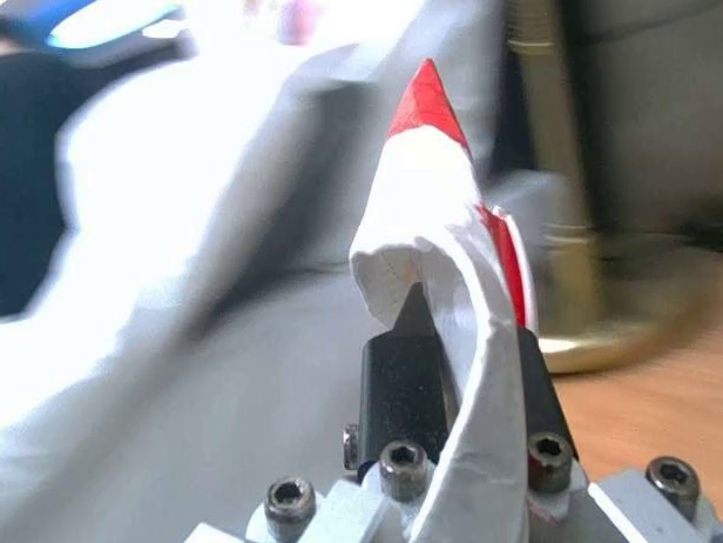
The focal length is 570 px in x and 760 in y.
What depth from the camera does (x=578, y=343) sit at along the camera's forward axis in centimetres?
50.2

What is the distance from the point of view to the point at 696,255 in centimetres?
59.9

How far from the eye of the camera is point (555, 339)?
0.511 metres

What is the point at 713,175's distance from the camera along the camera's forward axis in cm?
60.4

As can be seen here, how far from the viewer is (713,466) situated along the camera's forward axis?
0.353 metres

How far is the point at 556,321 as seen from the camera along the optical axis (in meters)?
0.511
